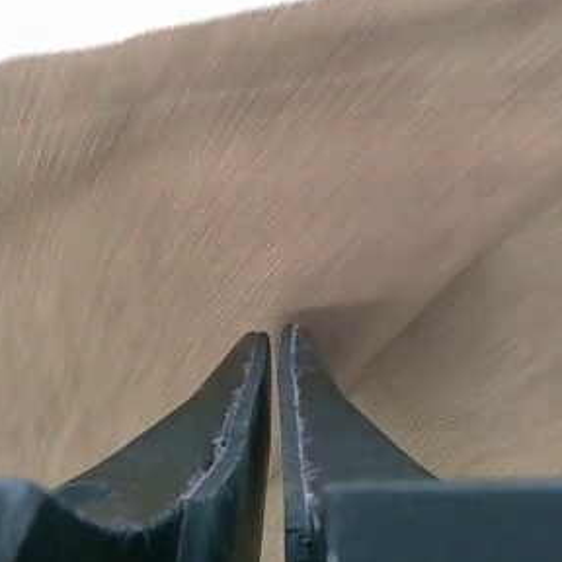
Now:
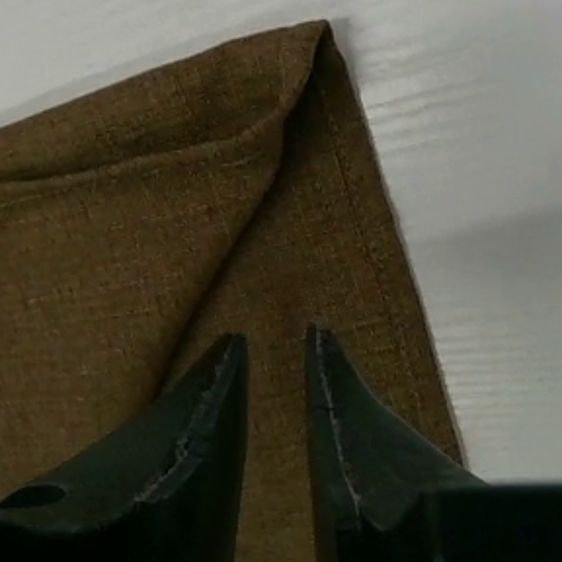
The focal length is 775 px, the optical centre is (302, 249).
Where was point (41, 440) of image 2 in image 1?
hidden
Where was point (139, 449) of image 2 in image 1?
on the gripper
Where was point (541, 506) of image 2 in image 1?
on the gripper
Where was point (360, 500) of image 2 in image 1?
on the gripper
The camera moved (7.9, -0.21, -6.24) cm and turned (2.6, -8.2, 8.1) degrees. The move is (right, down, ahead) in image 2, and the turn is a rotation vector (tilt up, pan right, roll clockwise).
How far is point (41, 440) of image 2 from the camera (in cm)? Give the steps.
Same point in image 1: hidden, so can't triangulate
Estimated depth ≈ 25.1 cm
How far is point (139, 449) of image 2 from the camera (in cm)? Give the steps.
Same point in image 1: it moves with the camera, so can't triangulate
Estimated depth ≈ 8.8 cm
